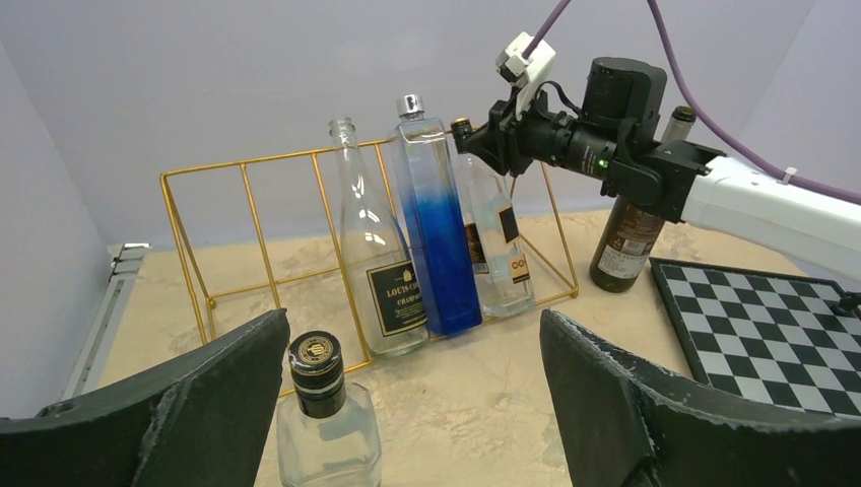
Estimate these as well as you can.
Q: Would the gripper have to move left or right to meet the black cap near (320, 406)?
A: Left, as far as I can tell.
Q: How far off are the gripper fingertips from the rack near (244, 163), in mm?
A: Around 445 mm to the rack near (244, 163).
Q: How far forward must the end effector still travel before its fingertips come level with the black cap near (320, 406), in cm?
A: That'd be 1.9 cm.
